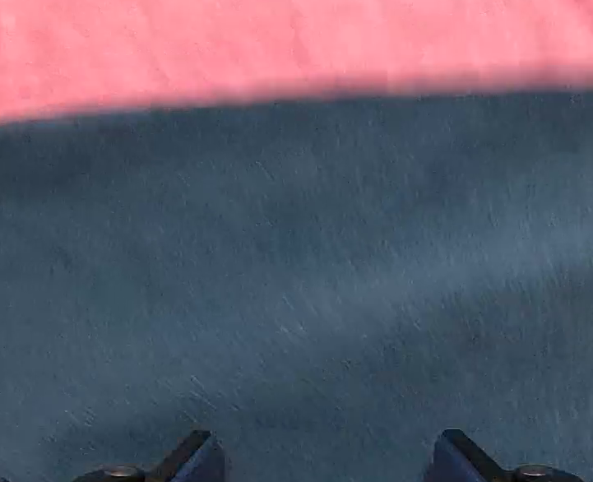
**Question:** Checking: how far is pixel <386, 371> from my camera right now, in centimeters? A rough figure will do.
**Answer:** About 21cm from the camera.

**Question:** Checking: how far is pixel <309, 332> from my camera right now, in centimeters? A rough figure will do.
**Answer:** About 22cm from the camera.

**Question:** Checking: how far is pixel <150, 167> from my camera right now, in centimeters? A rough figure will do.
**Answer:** About 25cm from the camera.

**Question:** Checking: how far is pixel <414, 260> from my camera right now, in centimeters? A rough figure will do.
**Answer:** About 22cm from the camera.

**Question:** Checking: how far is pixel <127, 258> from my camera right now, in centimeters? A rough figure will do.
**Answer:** About 24cm from the camera.

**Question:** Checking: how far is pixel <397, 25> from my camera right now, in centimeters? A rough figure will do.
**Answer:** About 29cm from the camera.

